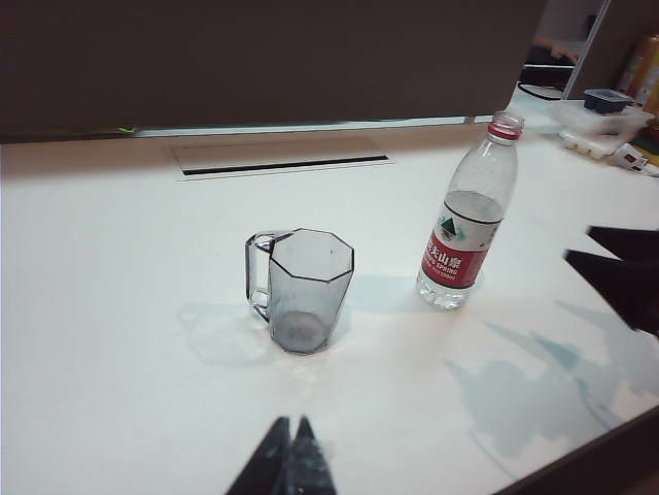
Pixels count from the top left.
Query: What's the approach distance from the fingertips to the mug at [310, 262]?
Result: Looks like 33.8 centimetres.
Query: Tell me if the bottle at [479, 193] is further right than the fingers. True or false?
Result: true
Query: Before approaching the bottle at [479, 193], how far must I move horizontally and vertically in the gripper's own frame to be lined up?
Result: It's 14.6 centimetres right and 9.8 centimetres down.
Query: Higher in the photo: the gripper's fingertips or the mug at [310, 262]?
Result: The mug at [310, 262] is higher in the photo.
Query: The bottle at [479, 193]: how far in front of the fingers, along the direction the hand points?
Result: Roughly 37.1 centimetres ahead of the tips.
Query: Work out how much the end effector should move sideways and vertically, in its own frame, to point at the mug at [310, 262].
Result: The gripper should go 2.2 centimetres left and 15.9 centimetres down.
